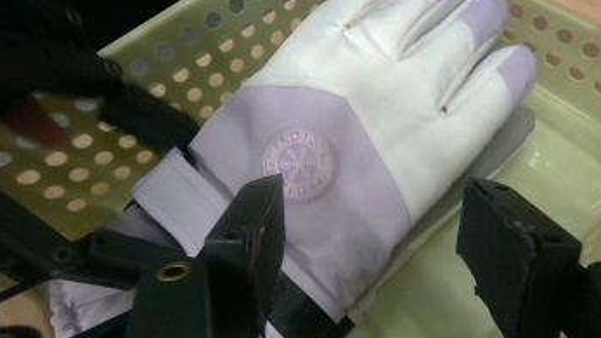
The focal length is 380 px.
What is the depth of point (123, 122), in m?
0.166
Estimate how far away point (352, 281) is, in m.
0.136
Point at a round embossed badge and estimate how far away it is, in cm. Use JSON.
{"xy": [298, 151], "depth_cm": 14.6}
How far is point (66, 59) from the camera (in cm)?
14.0
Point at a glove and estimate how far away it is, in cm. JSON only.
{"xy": [369, 111], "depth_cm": 15.2}
